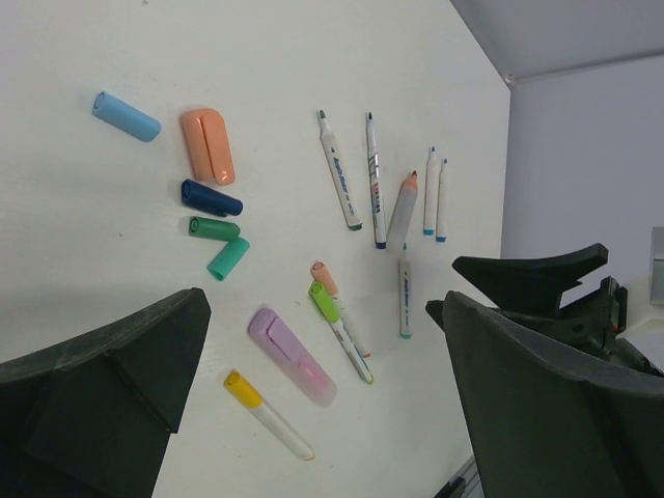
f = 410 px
Tearing strips off a print of this image starting at its bottom, which of the yellow-capped pen at (236, 384) or the green-capped pen at (326, 305) is torn away first?
=> the yellow-capped pen
Ranked by vertical place in the image, with rank 1 nearest the top edge, which of the yellow-capped pen at (236, 384) or the green-capped pen at (326, 305) has the higher-numbered rank?
=> the yellow-capped pen
